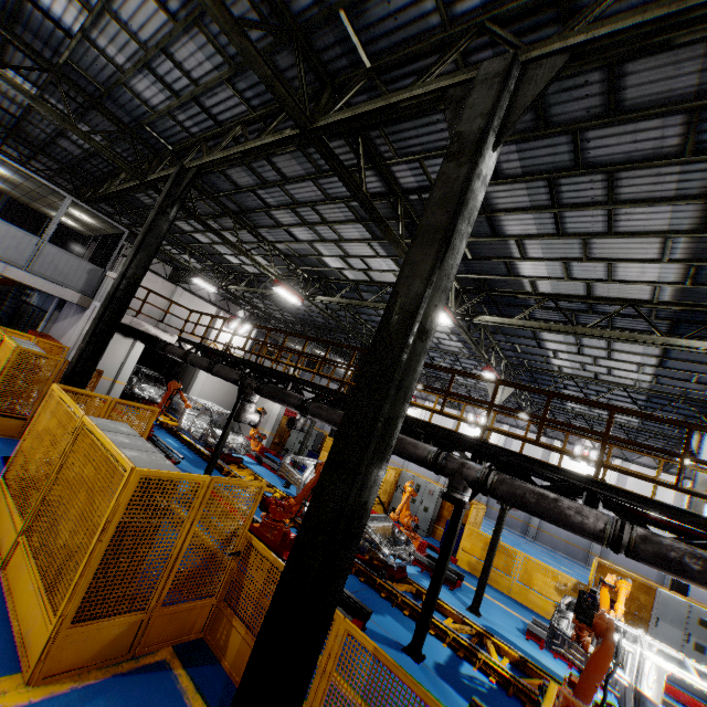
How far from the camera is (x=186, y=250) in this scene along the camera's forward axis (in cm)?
2069

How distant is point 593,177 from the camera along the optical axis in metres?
6.35

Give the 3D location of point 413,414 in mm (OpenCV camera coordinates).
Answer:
(6248, 6363, 36688)

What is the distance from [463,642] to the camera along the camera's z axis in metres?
7.33

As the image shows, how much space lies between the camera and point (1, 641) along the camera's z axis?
12.7 ft

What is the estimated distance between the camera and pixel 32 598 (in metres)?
4.15

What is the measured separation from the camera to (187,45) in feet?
22.9

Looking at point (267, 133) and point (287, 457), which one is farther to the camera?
point (287, 457)

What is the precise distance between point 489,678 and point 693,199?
938cm

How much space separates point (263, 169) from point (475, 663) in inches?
503

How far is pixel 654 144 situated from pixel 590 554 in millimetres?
28821

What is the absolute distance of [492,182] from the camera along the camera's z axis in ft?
23.8

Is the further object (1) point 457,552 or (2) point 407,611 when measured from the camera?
(1) point 457,552

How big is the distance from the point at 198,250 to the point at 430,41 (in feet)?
58.7

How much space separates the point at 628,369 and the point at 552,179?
408 inches

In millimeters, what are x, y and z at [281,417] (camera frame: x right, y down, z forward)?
(-4350, 3818, 21250)

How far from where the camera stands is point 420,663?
6441 millimetres

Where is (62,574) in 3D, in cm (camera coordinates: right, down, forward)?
(-328, 250, 398)

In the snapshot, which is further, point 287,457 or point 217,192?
point 217,192

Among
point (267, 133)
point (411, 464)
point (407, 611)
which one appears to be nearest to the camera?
point (267, 133)

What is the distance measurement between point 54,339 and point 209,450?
7491mm

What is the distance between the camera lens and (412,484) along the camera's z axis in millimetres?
12086

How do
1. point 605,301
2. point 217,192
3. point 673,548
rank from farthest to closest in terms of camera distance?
point 217,192 > point 605,301 > point 673,548
